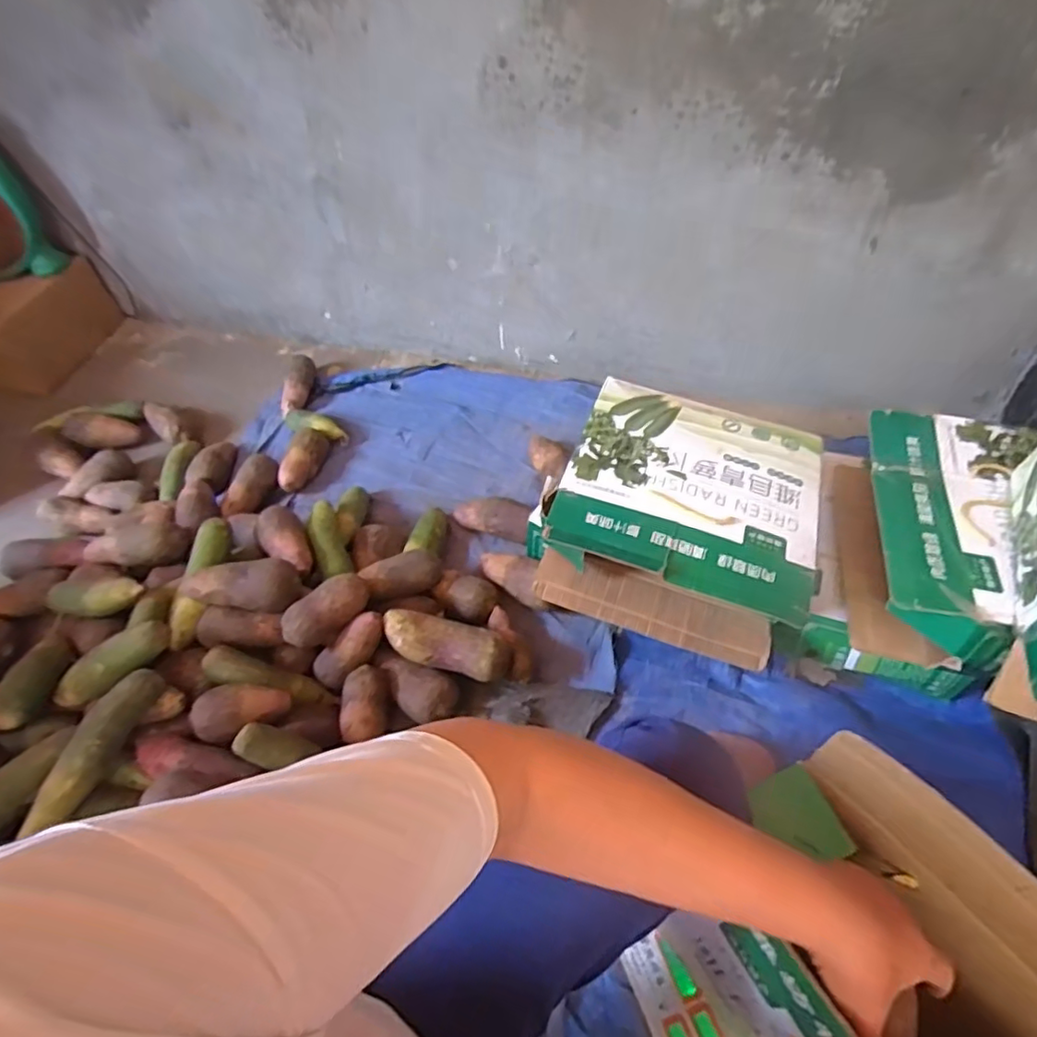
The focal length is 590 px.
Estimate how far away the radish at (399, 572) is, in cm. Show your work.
Endpoints: (368, 589), (440, 561)
Actual span: about 12.7 cm
Span in pixels = sqrt((440 - 368)^2 + (589 - 561)^2) = 77 px
Distance = focal length * actual span / span in pixels = 590 * 12.7 / 77 = 97.3 cm
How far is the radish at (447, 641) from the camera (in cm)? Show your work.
Endpoints: (383, 626), (509, 663)
Actual span: about 19.7 cm
Span in pixels = sqrt((509 - 383)^2 + (663 - 626)^2) = 131 px
Distance = focal length * actual span / span in pixels = 590 * 19.7 / 131 = 88.7 cm
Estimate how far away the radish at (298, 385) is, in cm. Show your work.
Endpoints: (305, 354), (285, 416)
Actual span: about 15.4 cm
Span in pixels = sqrt((305 - 285)^2 + (416 - 354)^2) = 65 px
Distance = focal length * actual span / span in pixels = 590 * 15.4 / 65 = 139.8 cm
